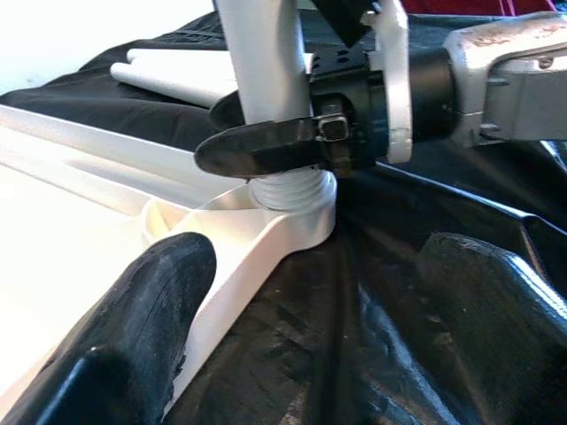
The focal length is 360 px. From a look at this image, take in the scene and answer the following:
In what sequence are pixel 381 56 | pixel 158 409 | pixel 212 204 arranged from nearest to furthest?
pixel 158 409, pixel 381 56, pixel 212 204

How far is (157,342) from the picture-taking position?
68 mm

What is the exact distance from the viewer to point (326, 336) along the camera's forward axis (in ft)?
0.55

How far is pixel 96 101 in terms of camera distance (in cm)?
45.8

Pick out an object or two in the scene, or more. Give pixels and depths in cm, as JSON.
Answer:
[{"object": "corner socket", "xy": [297, 213], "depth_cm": 20.5}]

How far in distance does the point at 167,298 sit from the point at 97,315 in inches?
0.54

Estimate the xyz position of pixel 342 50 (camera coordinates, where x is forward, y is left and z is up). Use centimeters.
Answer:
(18.7, -2.7, 8.5)

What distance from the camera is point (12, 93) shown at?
20.98 inches

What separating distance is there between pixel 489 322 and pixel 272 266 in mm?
137

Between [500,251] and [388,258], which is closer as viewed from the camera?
[500,251]

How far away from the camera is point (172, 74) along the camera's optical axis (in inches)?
17.47

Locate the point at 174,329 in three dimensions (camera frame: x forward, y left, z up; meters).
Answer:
(0.076, 0.025, -0.025)

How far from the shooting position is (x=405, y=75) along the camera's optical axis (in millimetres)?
160

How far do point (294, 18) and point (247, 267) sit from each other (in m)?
0.12

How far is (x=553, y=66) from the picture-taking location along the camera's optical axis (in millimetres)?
151

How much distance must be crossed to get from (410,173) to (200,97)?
270mm

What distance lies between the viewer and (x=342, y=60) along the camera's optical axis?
0.590 ft

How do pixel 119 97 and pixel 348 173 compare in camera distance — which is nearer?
pixel 348 173
